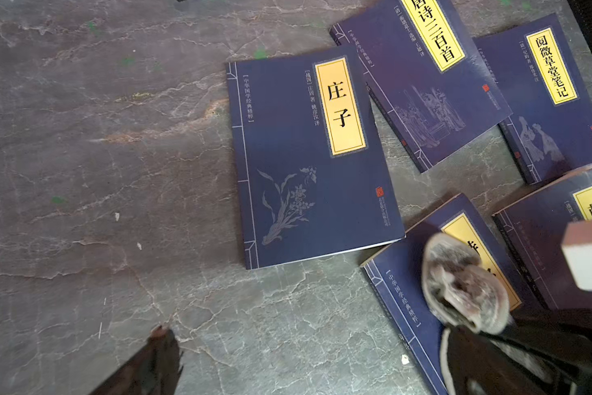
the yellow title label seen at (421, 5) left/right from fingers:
12.3 centimetres right.
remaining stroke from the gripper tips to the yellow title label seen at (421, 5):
30.2 centimetres.
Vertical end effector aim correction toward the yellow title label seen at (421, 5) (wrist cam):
Up.
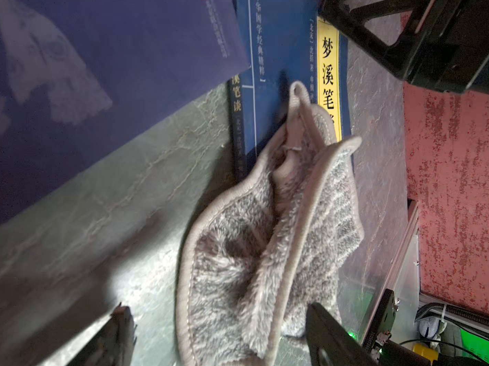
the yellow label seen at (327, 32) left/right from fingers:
8.3 centimetres right.
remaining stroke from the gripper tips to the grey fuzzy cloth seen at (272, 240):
4.0 centimetres.
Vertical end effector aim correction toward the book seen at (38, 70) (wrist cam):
Up.
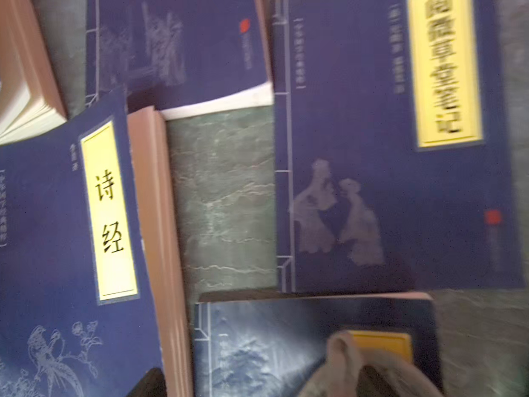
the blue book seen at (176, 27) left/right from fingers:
6.0 centimetres left.
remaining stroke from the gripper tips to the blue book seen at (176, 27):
16.9 centimetres.
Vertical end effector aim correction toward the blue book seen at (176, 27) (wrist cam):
Up.
